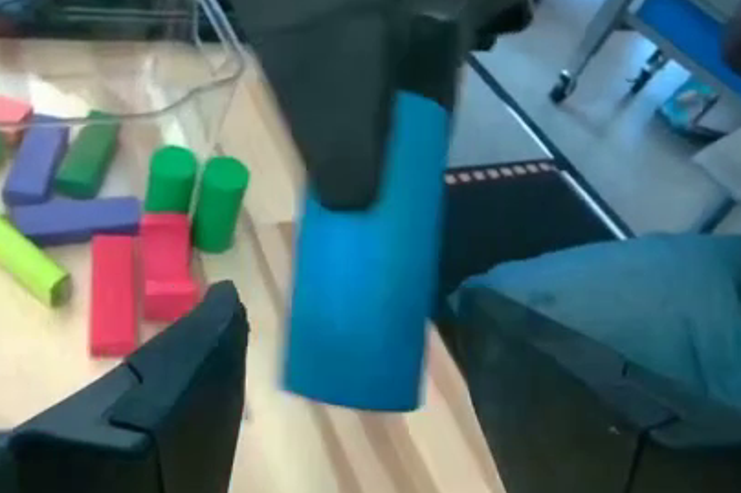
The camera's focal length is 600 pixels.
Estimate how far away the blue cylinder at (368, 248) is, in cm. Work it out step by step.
Physical span ≈ 2.7 cm
Edges: (300, 240), (436, 257)
Apparent span = √((436 − 300)² + (257 − 240)²) = 137 px
Depth = focal length × physical span / apparent span = 600 × 2.7 / 137 = 11.8 cm
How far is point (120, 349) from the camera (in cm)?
32.2
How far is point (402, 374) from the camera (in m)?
0.114
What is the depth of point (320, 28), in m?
0.108
